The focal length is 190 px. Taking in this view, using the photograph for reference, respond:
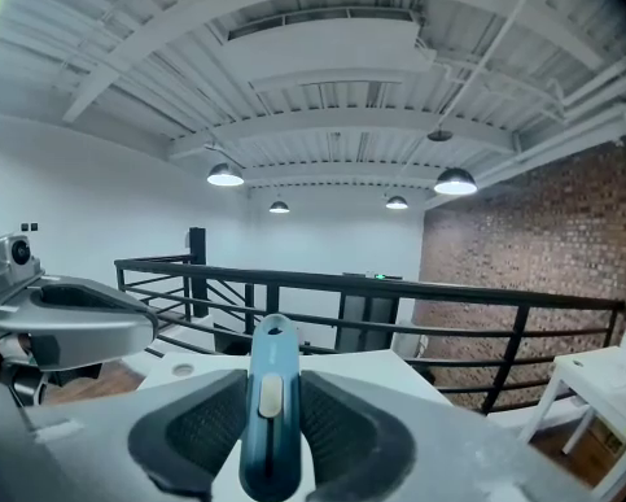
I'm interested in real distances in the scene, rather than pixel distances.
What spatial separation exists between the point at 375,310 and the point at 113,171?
26.106ft

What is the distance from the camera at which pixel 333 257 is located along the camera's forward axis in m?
6.36

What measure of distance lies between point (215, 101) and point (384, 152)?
313.5cm

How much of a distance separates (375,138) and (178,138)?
342.3 centimetres

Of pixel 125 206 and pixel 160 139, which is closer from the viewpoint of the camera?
pixel 125 206

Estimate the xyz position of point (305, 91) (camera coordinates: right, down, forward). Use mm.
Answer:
(-15, -1971, 2120)

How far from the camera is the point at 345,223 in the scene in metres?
6.23

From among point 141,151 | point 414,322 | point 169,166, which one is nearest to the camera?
point 141,151

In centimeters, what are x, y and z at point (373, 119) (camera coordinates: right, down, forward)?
(84.9, -171.9, 239.6)

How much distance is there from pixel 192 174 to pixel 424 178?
508.6 cm

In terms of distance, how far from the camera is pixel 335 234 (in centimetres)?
628.0

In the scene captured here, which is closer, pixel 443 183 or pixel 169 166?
pixel 443 183

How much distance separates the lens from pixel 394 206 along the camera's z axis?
4724 millimetres

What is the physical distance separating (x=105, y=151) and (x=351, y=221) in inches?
238.34

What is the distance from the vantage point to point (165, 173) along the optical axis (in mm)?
2806

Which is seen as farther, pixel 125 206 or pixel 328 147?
pixel 328 147

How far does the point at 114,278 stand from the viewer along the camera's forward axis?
193.4 cm

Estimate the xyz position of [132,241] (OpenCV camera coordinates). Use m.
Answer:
(-2.757, -0.218, 2.266)

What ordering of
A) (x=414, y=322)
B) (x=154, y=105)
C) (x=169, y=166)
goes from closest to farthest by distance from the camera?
(x=154, y=105) → (x=169, y=166) → (x=414, y=322)

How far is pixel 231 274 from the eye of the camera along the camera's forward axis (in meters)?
0.99

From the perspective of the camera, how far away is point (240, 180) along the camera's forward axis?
259.9cm

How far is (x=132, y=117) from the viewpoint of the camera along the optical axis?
5.943 feet

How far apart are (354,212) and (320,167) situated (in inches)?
86.39
